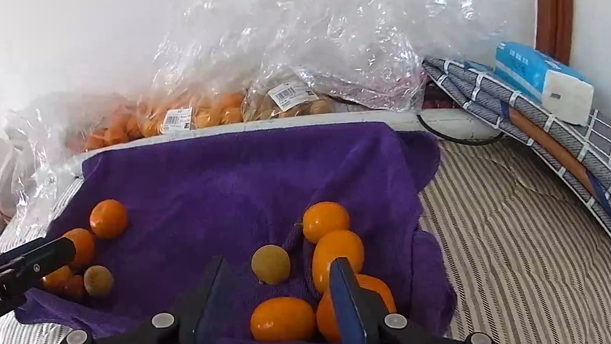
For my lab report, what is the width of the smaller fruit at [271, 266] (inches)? 1.0 inches
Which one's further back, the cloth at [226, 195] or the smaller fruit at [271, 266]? the cloth
